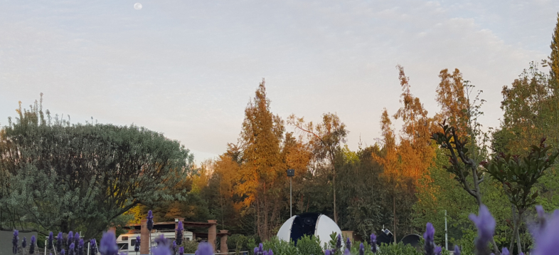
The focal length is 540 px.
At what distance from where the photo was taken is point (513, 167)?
571cm

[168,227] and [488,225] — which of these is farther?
[168,227]

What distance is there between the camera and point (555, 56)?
2449 centimetres

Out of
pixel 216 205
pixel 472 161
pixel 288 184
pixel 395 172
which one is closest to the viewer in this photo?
pixel 472 161

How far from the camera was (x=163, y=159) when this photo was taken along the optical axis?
85.3 ft

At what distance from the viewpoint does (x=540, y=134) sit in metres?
15.6

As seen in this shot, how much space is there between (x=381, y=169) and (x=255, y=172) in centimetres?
918

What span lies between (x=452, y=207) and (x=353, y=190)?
60.0 feet

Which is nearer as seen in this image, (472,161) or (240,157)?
(472,161)

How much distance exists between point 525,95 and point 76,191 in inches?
728

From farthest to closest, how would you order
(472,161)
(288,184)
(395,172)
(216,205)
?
1. (216,205)
2. (288,184)
3. (395,172)
4. (472,161)

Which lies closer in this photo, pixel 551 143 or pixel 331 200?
pixel 551 143

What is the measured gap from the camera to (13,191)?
68.4 feet

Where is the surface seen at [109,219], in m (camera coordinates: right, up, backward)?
(-7.11, -3.90, -23.93)

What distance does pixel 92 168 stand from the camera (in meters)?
24.4

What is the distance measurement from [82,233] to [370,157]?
2103cm

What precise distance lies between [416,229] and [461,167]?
26228 mm

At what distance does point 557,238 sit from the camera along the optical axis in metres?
0.53

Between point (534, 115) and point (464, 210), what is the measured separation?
197 inches

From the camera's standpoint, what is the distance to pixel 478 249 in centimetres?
153

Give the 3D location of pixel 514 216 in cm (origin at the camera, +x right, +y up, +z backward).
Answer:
(248, -94, -542)

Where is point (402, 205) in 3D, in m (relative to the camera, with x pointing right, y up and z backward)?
(7.67, -4.87, -32.96)

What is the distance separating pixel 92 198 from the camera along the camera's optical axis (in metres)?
22.8
